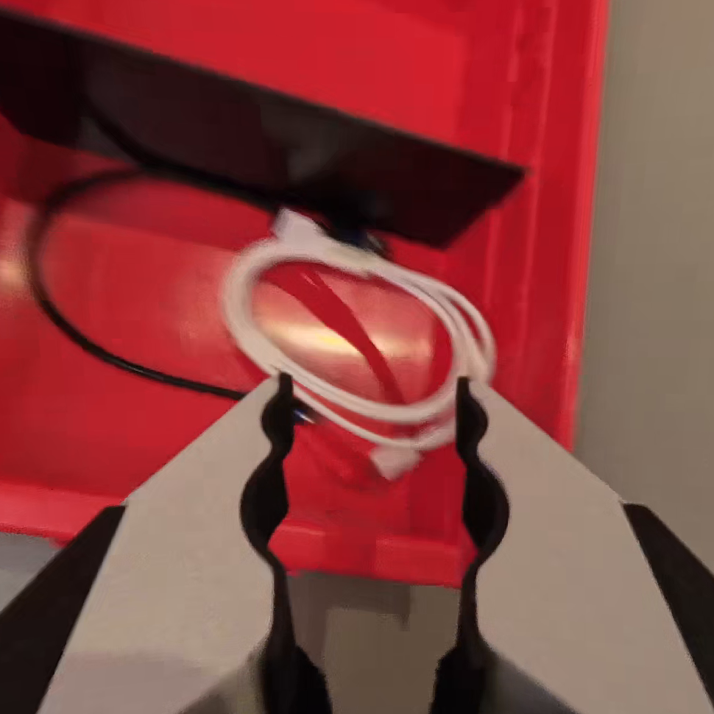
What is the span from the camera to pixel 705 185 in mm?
338

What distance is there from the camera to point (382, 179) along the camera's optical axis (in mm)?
239

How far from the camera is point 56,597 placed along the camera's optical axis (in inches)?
2.97

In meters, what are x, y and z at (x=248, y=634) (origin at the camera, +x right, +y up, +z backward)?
(-0.013, -0.034, -0.069)

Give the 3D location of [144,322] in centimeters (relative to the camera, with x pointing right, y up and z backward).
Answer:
(-8.7, 1.1, -25.3)

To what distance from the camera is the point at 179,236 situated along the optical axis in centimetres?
26.4

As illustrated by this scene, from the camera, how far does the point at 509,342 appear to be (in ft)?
0.70

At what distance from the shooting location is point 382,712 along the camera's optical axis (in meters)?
0.23

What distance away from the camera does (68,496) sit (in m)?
0.18

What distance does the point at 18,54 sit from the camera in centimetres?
21.2

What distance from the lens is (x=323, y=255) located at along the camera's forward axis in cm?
25.7
